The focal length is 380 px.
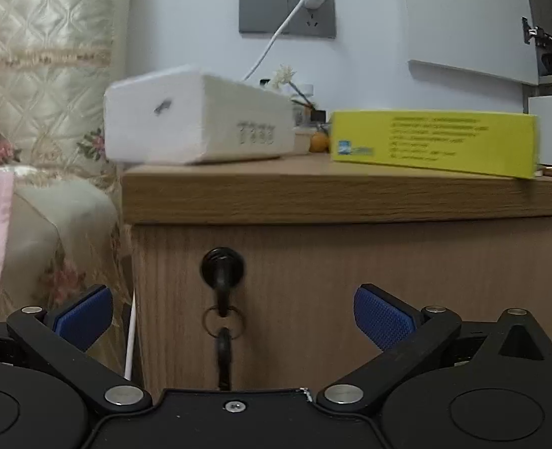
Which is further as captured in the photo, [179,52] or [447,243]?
[179,52]

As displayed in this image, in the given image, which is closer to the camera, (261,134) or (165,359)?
(165,359)

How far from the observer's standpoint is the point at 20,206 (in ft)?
0.785

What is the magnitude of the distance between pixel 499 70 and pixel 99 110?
2.453ft

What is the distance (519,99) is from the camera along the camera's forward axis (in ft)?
2.220

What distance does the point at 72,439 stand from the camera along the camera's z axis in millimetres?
45

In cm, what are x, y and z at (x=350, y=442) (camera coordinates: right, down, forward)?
(1.3, 3.5, 5.2)

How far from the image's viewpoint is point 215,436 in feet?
0.172

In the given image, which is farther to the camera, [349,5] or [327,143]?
[349,5]

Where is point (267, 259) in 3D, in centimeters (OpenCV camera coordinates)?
(-0.4, 1.8, 19.3)

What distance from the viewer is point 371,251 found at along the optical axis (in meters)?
0.202

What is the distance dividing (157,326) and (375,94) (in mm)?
573

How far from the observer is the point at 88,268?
311 millimetres

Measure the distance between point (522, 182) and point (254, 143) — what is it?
18.4cm

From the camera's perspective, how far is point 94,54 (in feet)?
1.398

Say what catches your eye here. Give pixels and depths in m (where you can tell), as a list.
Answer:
- white rectangular tissue pack [199, 122]: 0.201 m
- cream quilted headboard [20, 8]: 0.376 m
- flat yellow cardboard box [435, 141]: 0.231 m
- black key [223, 269]: 0.182 m
- grey wall socket plate [287, 10]
- wooden bedside cabinet [372, 200]: 0.186 m

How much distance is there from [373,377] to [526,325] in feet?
0.168

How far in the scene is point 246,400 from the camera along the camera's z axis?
63 millimetres
